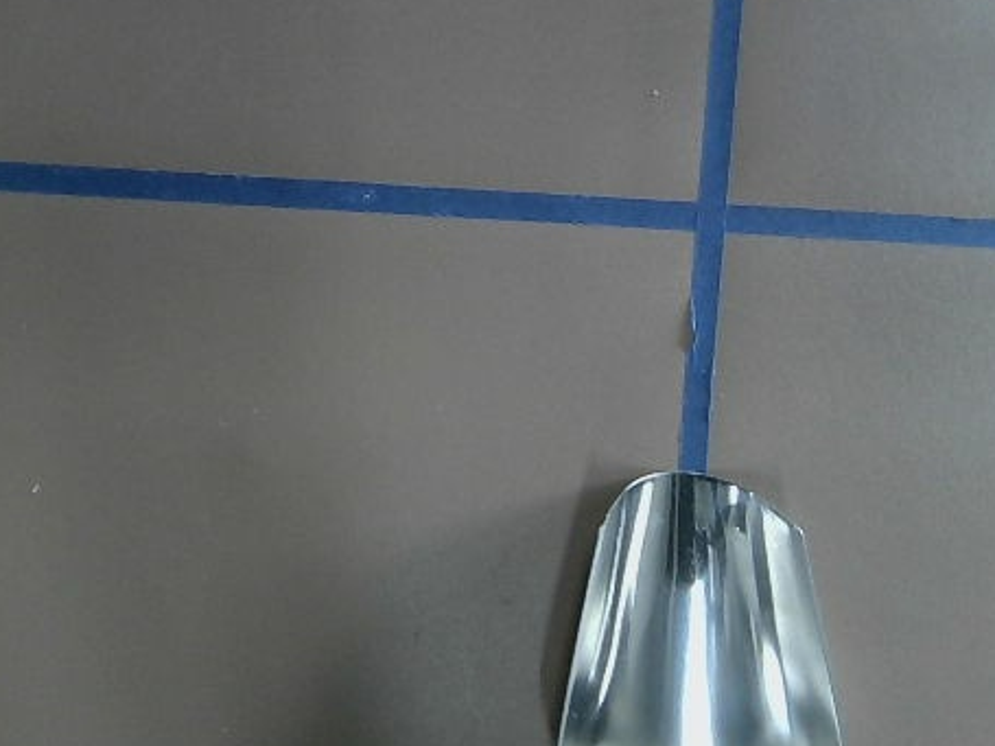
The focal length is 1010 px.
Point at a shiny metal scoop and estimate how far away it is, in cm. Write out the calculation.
Location: (700, 723)
Edges: (574, 657), (825, 657)
Size in the image = 825 - 574 = 251 px
Actual size ≈ 8.7 cm
Distance = focal length * actual size / size in the image = 1010 * 8.7 / 251 = 35.0 cm
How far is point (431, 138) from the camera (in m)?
0.343
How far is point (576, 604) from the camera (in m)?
0.357
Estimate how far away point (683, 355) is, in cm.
35.3
